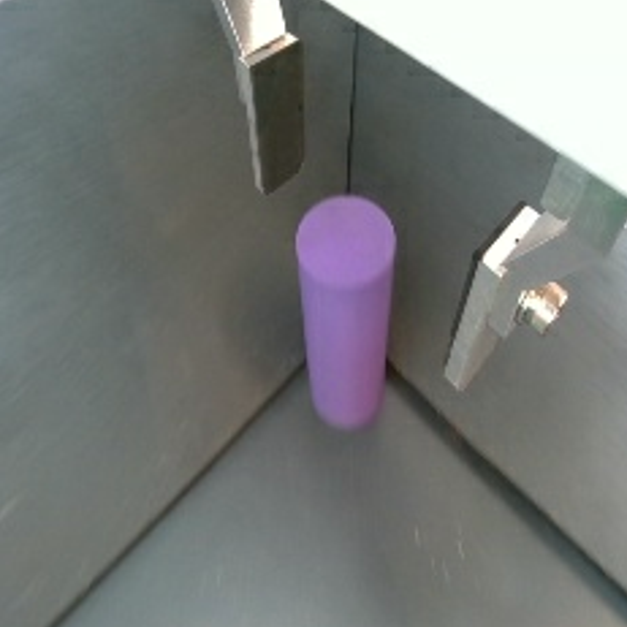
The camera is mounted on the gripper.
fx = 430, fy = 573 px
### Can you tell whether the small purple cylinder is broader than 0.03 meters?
Yes

